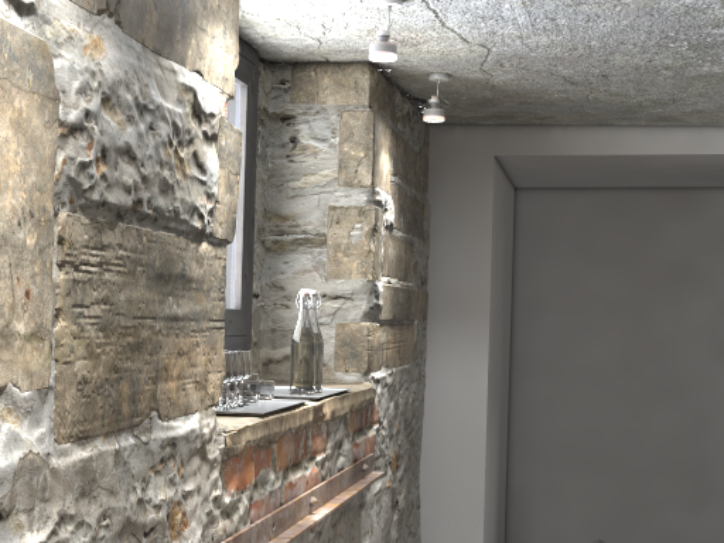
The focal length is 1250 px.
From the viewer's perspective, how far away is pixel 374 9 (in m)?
3.50

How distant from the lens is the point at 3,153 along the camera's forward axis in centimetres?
161

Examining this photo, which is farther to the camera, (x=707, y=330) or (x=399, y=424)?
(x=707, y=330)

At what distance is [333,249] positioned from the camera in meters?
4.23

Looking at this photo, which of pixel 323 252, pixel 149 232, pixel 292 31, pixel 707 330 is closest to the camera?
pixel 149 232

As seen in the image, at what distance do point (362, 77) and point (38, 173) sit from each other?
101 inches

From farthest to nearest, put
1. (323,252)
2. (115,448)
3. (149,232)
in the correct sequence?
(323,252)
(149,232)
(115,448)

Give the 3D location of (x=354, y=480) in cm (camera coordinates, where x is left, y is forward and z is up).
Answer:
(2, 379, -63)

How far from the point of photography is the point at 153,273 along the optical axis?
2151 millimetres

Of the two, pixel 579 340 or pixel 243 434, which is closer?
pixel 243 434

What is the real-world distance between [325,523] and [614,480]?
3.55 metres

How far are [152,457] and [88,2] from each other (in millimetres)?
767

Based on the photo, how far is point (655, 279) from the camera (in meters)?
6.67

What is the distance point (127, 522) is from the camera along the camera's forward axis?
6.65 feet

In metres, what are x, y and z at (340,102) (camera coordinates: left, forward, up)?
(0.07, 4.22, 0.56)

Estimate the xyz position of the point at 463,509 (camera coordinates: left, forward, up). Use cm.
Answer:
(-44, 545, -105)

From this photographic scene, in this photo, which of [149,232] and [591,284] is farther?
[591,284]

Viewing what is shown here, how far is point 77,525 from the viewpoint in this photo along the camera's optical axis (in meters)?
1.84

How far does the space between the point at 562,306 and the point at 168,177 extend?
4816 mm

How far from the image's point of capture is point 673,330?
6642 millimetres

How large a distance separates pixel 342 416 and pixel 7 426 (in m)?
2.09

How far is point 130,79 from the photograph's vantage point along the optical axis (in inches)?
78.8

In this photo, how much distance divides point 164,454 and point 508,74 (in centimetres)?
250
